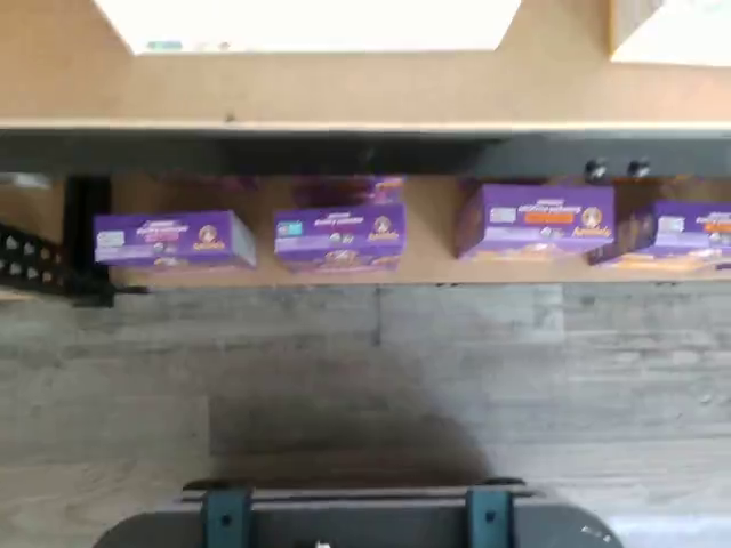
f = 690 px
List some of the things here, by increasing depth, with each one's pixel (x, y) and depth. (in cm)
1. white box: [147, 26], 24.7 cm
2. white box: [682, 32], 24.8 cm
3. purple snack box: [208, 238], 71.5 cm
4. purple snack box: [361, 238], 71.9 cm
5. purple snack box: [500, 220], 72.6 cm
6. purple snack box: [667, 235], 72.8 cm

